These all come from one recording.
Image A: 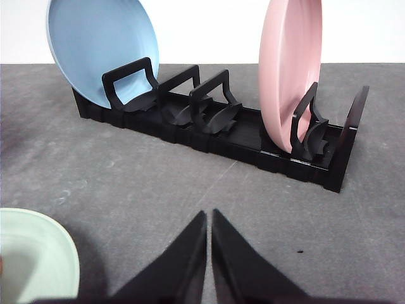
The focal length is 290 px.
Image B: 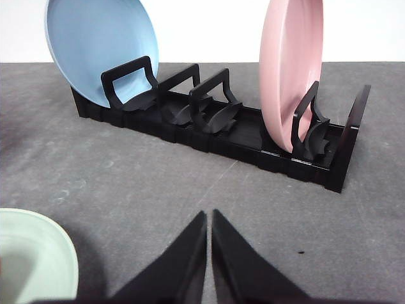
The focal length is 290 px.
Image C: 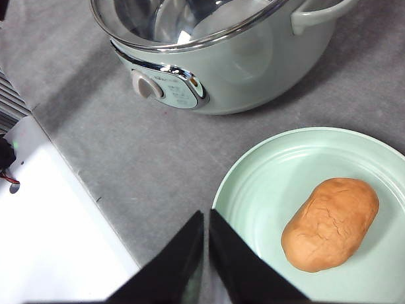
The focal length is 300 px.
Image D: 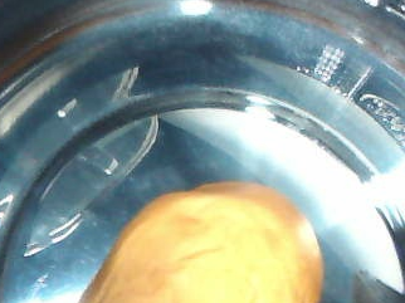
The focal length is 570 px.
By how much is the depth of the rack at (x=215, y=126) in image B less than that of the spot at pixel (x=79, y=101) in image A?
6.2 centimeters
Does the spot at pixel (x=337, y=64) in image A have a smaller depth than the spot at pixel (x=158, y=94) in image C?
no
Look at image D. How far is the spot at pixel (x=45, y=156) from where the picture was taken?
approx. 18.2 centimeters
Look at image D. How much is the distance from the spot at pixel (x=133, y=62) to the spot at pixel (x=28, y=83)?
approx. 3.3 centimeters
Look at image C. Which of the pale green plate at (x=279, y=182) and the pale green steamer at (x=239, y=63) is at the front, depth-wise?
the pale green steamer
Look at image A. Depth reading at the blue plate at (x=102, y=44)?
approx. 45.0 centimeters
